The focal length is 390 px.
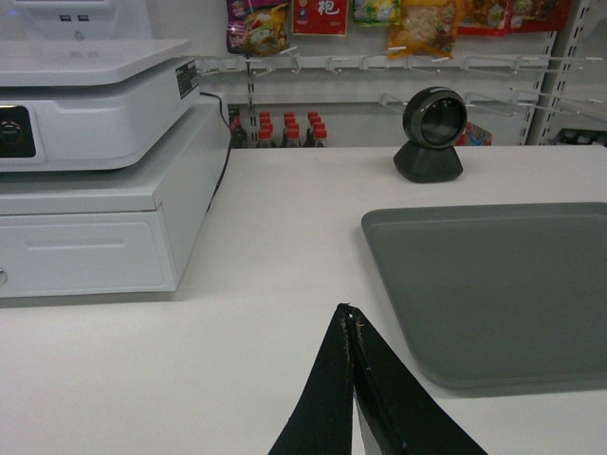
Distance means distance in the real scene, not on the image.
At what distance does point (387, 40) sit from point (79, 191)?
1021 millimetres

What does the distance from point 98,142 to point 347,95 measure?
977mm

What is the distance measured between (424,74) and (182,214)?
100.7 cm

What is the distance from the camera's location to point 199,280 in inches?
15.00

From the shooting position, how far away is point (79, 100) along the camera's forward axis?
274 millimetres

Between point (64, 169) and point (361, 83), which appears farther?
point (361, 83)

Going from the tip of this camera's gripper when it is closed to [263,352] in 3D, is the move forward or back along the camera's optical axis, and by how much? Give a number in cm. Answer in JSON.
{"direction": "forward", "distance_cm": 20.2}

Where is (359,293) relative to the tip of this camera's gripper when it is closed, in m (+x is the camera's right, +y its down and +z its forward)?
(0.038, 0.034, 0.263)

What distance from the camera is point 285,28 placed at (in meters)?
1.04

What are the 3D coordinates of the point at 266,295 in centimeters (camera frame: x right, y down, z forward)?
(-4.1, 5.8, 36.3)

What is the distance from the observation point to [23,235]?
0.31 meters

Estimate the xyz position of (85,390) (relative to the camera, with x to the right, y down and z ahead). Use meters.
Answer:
(-0.161, 0.113, 0.273)

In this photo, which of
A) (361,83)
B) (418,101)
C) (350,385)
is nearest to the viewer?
(350,385)

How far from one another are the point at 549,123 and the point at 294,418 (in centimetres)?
146.4

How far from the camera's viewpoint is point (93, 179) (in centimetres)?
31.9

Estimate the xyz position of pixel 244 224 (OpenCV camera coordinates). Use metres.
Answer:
(-0.083, -0.013, 0.483)

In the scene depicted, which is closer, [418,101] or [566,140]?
[418,101]

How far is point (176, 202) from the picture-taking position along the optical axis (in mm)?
353

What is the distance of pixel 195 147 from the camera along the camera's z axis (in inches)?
17.06

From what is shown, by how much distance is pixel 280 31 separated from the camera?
3.291 feet

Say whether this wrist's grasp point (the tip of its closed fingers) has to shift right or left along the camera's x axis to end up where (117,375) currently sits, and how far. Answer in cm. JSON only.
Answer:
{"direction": "left", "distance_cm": 15.2}

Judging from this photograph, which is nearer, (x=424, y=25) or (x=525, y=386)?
(x=525, y=386)

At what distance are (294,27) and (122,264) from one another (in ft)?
3.04

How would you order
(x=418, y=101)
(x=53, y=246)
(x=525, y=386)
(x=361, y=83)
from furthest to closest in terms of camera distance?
(x=361, y=83), (x=418, y=101), (x=53, y=246), (x=525, y=386)

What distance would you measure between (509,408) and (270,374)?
0.551 ft

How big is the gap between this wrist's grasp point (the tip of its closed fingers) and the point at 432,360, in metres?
0.22

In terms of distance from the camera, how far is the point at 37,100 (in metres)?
0.27
